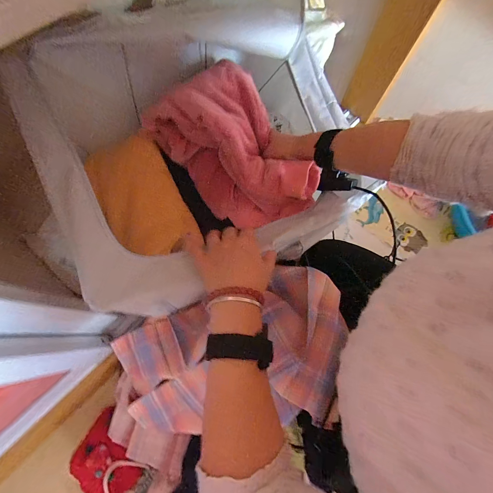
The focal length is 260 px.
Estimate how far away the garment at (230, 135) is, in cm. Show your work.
Edges: (182, 83), (289, 216)
True size ~ 32.4 cm
Apparent size = sqrt((289 - 182)**2 + (216 - 83)**2) = 171 px
Depth = focal length * true size / apparent size = 260 * 32.4 / 171 = 49.3 cm
